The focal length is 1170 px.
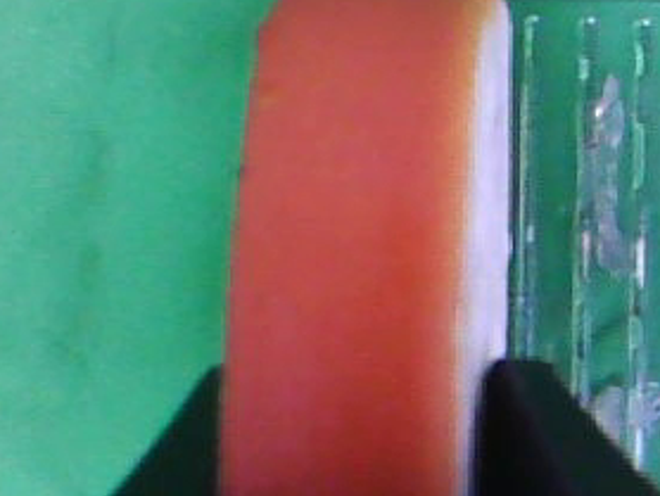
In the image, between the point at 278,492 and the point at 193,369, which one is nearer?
the point at 278,492

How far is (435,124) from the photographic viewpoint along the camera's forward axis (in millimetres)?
92

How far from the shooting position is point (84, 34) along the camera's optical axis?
0.711 ft

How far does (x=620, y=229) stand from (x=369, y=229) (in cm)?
14.8

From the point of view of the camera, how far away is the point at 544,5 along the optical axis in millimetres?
222

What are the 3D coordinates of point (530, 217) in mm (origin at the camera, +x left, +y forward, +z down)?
(-39, 226, -6)

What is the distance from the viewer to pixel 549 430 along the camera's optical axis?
10.1 cm

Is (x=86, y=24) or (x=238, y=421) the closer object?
(x=238, y=421)

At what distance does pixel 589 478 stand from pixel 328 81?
0.037 metres

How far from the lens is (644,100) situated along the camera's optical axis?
0.740 ft

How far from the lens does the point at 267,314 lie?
0.089 metres

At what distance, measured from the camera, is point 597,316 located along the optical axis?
0.228 meters

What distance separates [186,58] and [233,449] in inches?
5.52

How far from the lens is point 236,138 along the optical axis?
0.221 m

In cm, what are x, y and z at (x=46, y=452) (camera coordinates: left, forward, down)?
(5.2, 22.3, 3.7)

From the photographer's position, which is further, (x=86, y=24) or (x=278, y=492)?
(x=86, y=24)

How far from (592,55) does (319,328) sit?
15.1 centimetres

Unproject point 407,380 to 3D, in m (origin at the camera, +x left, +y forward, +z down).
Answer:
(-0.006, 0.089, 0.010)

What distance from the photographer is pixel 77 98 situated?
8.57 inches
